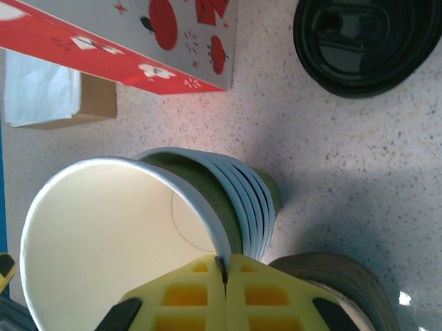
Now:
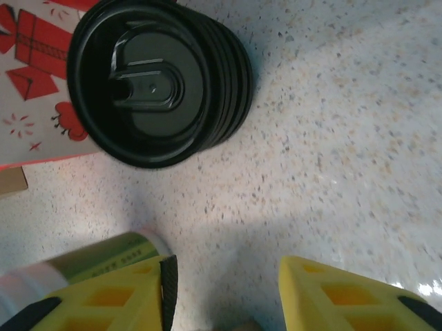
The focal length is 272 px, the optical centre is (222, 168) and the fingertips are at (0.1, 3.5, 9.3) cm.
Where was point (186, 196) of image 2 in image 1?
[309, 141]
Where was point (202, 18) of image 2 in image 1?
out of view
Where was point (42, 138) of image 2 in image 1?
[200, 60]
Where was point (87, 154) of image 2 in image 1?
[212, 89]
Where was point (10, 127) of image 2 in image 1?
[186, 40]
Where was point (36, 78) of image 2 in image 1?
[206, 8]
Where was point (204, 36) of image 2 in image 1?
out of view
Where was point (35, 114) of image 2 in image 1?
[200, 37]
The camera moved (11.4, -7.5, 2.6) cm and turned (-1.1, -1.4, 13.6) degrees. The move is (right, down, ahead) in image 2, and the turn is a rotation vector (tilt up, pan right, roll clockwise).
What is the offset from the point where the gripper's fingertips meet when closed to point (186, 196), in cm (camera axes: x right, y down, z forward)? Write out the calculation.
Match in image 1: (309, 141)
Lens distortion: small
Corrected for the turn = (309, 141) rotated by (1.1, 1.4, -13.6) degrees = (307, 115)
Parallax in x = 307 - 186 = 121 px
Pixels from centre = 307 - 222 = 85 px
Depth = (focal length * move right - pixels from centre * move ahead) / parallax = (272 * 11.4 - 85 * 2.6) / 121 = (3100.8 - 221) / 121 = 2879.8 / 121 = 23.8 cm
Right of the camera = (x - centre x) * depth / focal length = (186 - 222) * 23.8 / 272 = -3.2 cm
Down from the camera = (y - centre y) * depth / focal length = (196 - 168) * 23.8 / 272 = 2.4 cm
Offset = (right, down, depth) - fingertips = (-3.2, 2.4, 23.8) - (0.1, 3.5, 9.3) = (-3.3, -1.1, 14.5) cm
Between the fingers? no
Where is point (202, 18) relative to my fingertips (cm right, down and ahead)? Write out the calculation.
Match in image 1: out of view, so can't triangulate
Depth by eye ~ 14.2 cm
Right of the camera = (x - centre x) * depth / focal length = (202 - 222) * 14.2 / 272 = -1.0 cm
Down from the camera = (y - centre y) * depth / focal length = (18 - 168) * 14.2 / 272 = -7.8 cm
Offset = (right, down, depth) - fingertips = (-1.0, -7.8, 14.2) - (0.1, 3.5, 9.3) = (-1.1, -11.3, 4.9) cm
Between the fingers? no
